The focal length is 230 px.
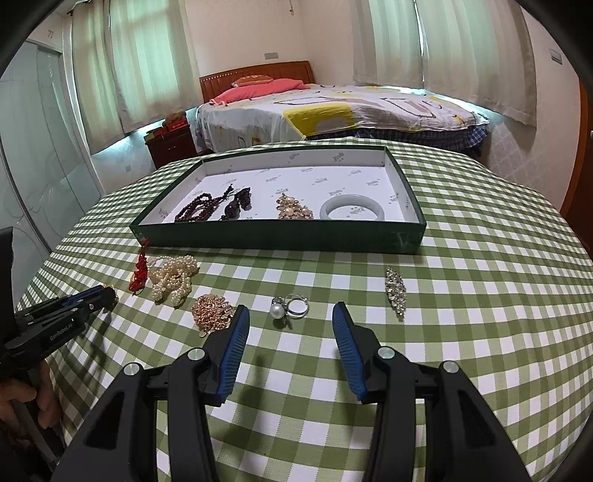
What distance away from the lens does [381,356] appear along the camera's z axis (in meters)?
0.066

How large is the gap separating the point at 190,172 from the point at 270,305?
0.995 ft

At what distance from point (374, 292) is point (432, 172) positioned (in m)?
0.273

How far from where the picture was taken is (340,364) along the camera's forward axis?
128 mm

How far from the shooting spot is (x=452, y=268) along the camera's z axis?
16.5 centimetres

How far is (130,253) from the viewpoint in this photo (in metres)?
0.254

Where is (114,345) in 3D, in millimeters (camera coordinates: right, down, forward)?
(-164, 85, 152)

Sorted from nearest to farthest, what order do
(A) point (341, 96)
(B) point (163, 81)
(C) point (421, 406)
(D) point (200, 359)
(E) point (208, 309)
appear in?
(D) point (200, 359) → (C) point (421, 406) → (E) point (208, 309) → (A) point (341, 96) → (B) point (163, 81)

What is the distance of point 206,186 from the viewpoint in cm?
35.7

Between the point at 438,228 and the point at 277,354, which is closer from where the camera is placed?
the point at 277,354

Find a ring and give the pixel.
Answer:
(292, 305)

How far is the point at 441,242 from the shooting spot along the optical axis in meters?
0.191

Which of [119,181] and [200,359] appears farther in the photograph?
[119,181]

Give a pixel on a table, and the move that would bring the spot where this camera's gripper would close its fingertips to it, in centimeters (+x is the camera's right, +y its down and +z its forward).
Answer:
(481, 259), offset (18.9, -3.1, 3.5)

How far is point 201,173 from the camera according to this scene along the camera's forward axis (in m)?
0.380

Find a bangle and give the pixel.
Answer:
(352, 211)

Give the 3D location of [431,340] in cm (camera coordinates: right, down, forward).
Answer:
(9.8, 5.9, 12.6)

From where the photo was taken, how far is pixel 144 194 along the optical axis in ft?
1.353

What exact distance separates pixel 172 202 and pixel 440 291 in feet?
1.187

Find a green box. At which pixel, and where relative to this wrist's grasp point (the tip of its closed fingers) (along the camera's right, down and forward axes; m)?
[278, 237], offset (-0.011, -0.052, 0.073)

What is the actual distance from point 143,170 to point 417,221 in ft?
8.862
